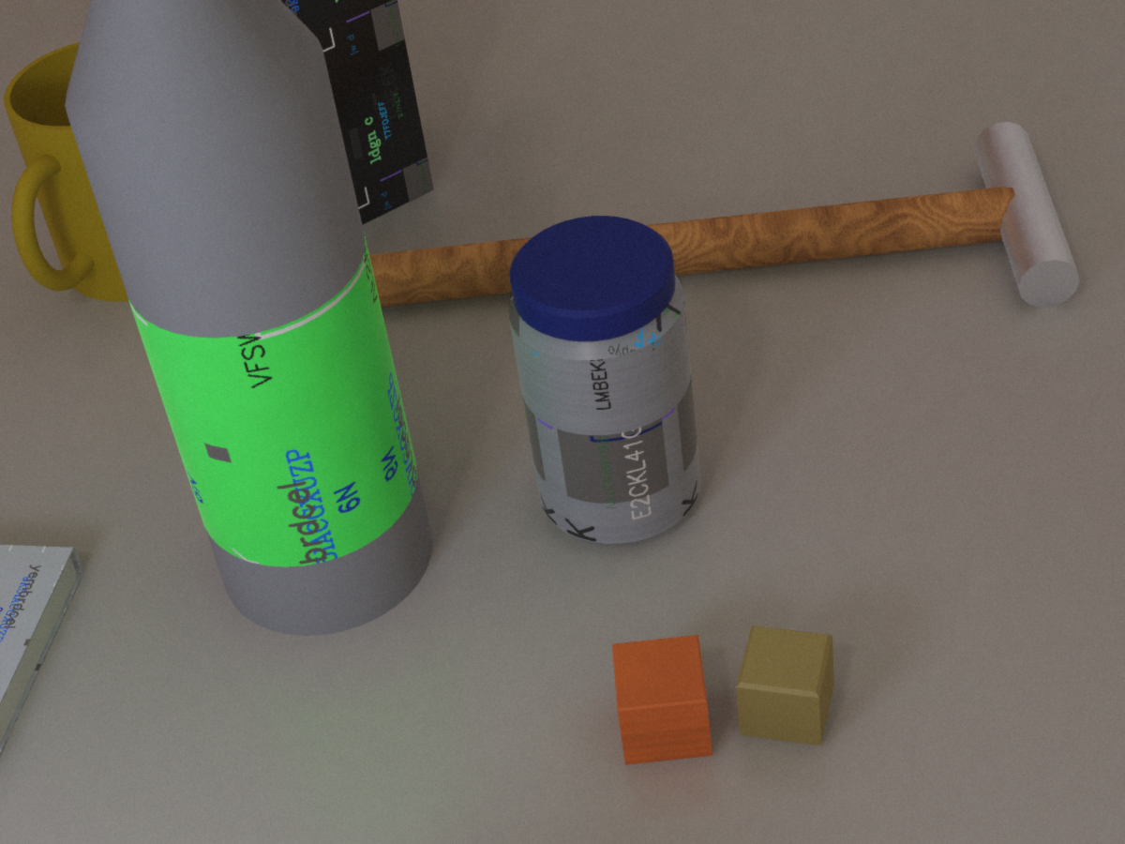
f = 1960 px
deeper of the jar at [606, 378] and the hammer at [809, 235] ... hammer
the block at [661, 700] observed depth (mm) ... 695
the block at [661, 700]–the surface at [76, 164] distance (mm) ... 400
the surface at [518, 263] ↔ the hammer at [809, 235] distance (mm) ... 210
